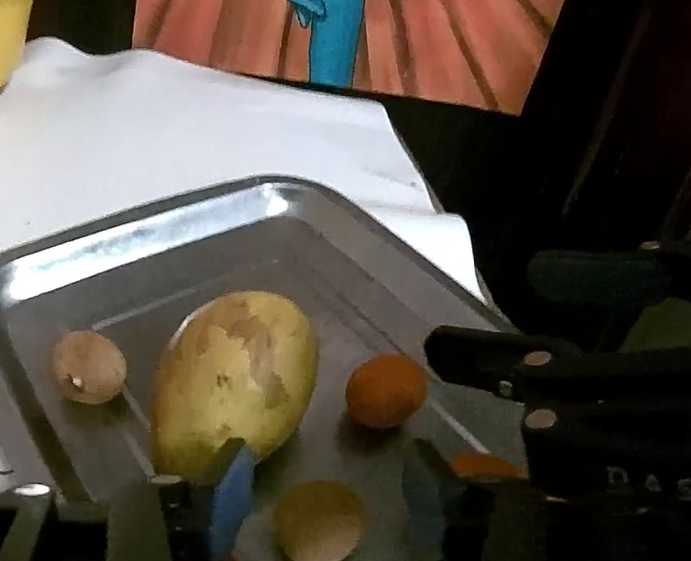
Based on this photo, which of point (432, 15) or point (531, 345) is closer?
point (531, 345)

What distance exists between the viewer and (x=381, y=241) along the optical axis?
310mm

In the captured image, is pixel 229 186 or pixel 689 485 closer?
pixel 689 485

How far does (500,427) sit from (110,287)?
18.2 cm

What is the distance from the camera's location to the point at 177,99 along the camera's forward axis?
1.500 ft

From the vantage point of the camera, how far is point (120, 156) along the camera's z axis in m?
0.37

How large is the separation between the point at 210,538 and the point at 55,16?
2.412ft

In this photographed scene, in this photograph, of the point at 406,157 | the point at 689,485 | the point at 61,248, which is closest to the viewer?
the point at 689,485

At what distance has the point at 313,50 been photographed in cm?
79.0

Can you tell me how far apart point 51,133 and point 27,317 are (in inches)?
7.39

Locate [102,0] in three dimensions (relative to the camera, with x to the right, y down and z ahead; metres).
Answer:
(-0.303, -0.357, 0.675)

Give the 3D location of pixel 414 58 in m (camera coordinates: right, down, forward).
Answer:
(0.099, -0.316, 0.831)

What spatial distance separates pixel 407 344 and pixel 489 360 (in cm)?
9.9

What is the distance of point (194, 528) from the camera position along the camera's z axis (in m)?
0.10

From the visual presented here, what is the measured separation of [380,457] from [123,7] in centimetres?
69.1

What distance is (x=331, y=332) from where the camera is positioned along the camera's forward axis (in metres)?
0.27

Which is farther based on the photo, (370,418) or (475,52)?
(475,52)

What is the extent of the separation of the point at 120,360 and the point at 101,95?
12.03 inches

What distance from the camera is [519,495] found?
10.0cm

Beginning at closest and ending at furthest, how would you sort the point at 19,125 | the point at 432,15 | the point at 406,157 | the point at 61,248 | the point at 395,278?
the point at 61,248, the point at 395,278, the point at 19,125, the point at 406,157, the point at 432,15

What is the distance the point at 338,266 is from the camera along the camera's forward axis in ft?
1.02

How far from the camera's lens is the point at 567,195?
1.02 meters

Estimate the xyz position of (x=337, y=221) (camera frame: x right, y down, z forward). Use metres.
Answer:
(-0.004, -0.031, 0.325)
